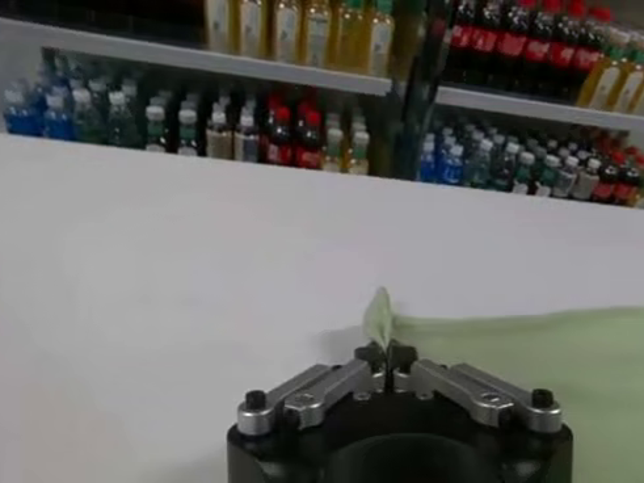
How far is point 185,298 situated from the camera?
24.5cm

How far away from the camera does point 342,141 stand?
3.816 ft

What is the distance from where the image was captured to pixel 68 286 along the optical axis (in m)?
0.241

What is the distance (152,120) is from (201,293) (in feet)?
3.018

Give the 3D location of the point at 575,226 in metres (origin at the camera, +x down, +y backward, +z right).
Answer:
(-0.014, -0.379, 0.235)

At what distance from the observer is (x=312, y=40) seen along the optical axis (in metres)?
0.987

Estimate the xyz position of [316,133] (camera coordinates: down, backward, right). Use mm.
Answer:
(-272, -1096, -11)

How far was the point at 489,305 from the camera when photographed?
0.897 ft

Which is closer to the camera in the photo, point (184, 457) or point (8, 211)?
point (184, 457)

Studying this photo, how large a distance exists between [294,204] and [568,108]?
3.397 feet

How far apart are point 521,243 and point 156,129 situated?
947 millimetres

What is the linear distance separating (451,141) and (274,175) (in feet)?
3.052

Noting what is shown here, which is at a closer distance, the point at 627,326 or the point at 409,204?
the point at 627,326

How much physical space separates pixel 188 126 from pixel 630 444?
105.5 centimetres

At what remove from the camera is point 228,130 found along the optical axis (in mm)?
1080

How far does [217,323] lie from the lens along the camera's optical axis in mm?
233

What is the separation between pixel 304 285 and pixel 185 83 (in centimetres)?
109.9

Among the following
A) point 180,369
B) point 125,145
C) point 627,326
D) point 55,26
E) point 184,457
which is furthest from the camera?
point 125,145

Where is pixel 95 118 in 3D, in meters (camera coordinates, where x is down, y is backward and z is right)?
(-0.279, -1.029, -0.514)

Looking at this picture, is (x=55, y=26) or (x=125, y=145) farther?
(x=125, y=145)

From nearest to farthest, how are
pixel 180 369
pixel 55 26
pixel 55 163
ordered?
pixel 180 369, pixel 55 163, pixel 55 26

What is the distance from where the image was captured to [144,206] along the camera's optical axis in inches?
12.26

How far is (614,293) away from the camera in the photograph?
0.302 meters
